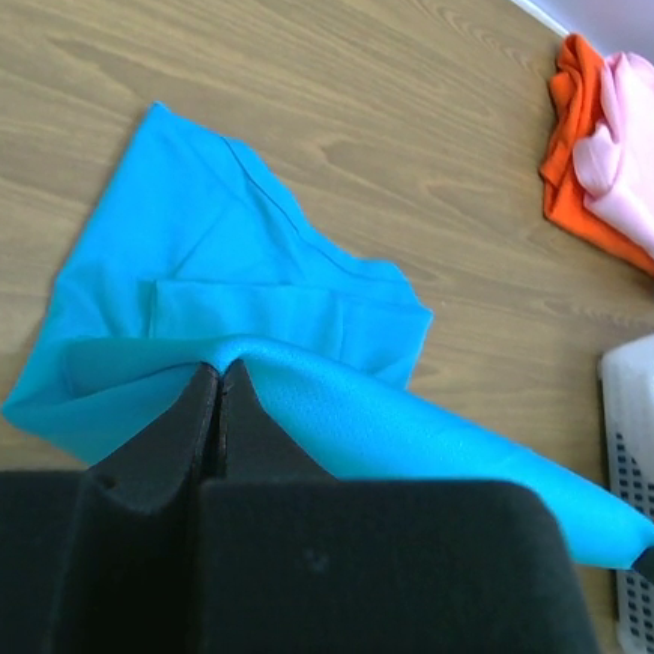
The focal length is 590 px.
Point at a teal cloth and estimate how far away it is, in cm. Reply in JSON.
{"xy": [199, 263], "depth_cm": 34.5}
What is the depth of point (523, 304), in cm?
52.0
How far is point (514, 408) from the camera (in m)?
0.493
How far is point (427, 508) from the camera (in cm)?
3.2
